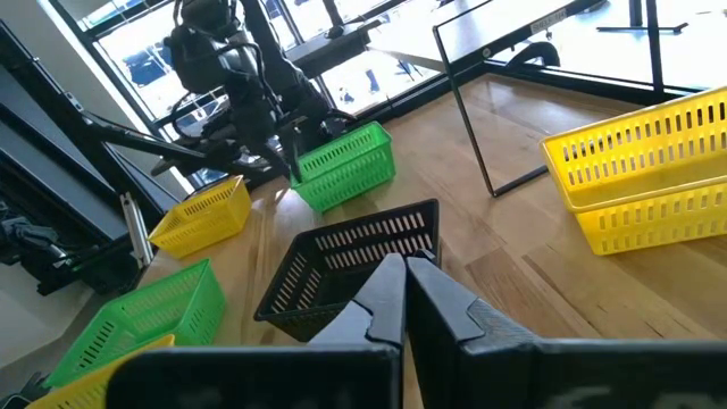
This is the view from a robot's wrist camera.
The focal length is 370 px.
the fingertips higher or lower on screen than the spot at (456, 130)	lower
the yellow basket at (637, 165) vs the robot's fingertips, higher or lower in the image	higher
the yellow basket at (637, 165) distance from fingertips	12 inches
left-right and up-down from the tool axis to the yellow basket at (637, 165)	right by 9 inches and down by 1 inch
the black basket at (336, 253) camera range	15 inches
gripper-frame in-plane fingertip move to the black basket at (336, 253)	left by 2 inches and down by 5 inches
